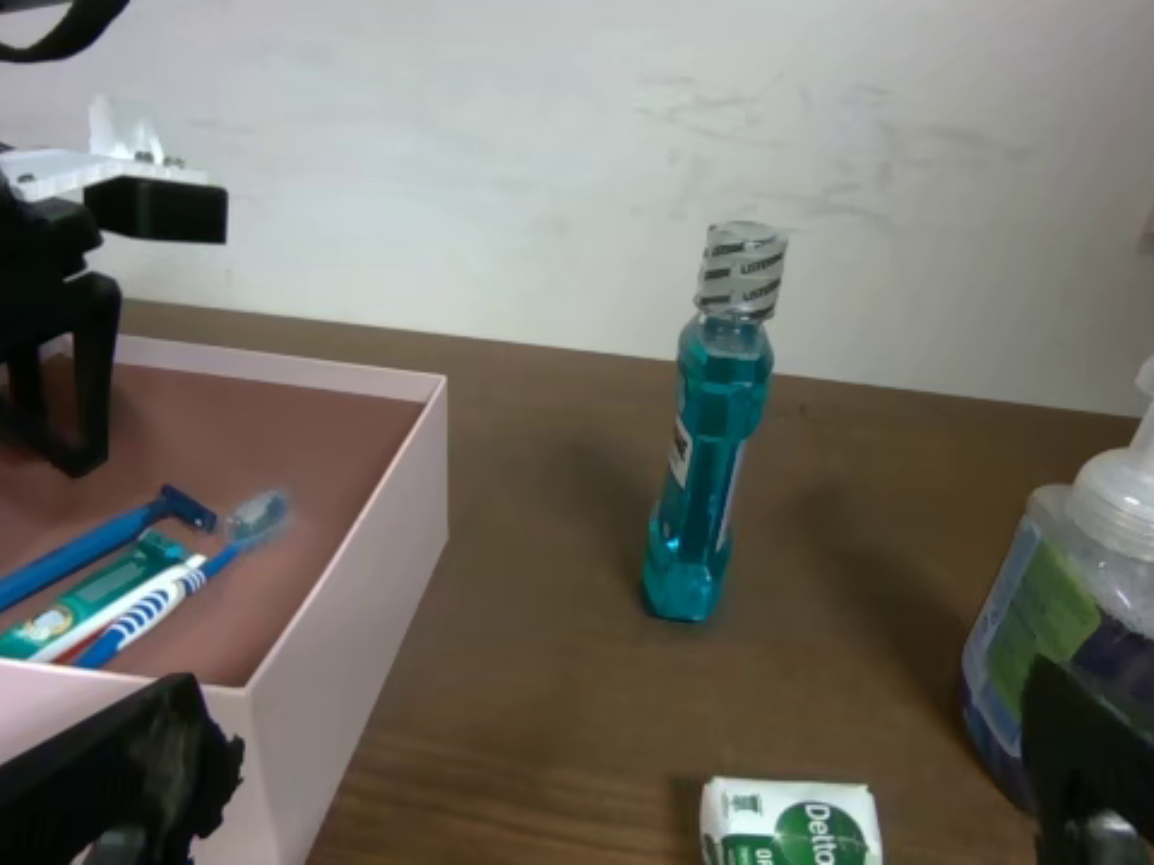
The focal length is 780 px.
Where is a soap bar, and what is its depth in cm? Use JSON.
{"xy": [770, 820], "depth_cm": 24.1}
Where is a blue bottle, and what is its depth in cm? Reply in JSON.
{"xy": [722, 347], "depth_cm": 30.0}
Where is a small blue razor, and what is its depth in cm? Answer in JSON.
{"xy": [176, 505], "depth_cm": 38.8}
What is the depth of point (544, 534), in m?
0.413
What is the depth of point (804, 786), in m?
0.254
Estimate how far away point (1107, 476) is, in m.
0.262
